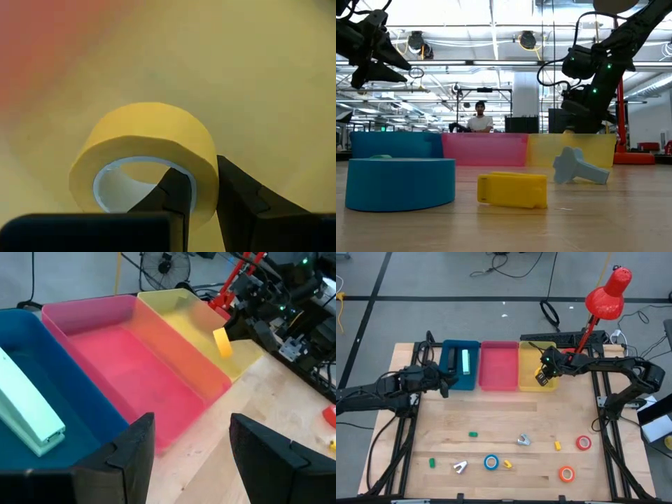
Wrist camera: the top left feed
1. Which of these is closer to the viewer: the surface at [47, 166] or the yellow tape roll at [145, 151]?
the yellow tape roll at [145, 151]
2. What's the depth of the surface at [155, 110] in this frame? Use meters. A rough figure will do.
0.09 m
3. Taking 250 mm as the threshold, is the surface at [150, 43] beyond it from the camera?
no
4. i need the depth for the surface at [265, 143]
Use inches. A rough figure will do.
6 in
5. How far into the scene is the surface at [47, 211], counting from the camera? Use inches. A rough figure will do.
6 in
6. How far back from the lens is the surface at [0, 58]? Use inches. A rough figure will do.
7 in
